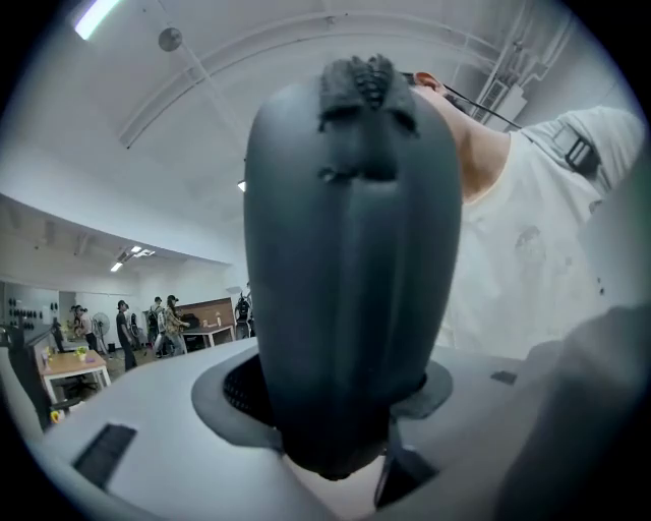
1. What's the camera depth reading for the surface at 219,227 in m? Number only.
2.86
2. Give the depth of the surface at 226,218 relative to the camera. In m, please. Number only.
3.12
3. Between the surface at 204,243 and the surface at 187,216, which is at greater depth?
surface at 204,243
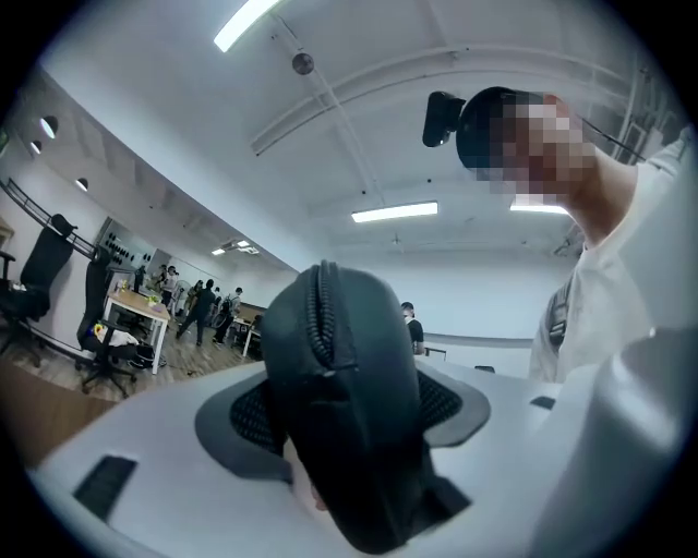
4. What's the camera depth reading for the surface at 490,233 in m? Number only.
2.43
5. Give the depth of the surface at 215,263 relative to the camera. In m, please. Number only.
4.98
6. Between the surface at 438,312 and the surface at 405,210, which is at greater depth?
surface at 438,312
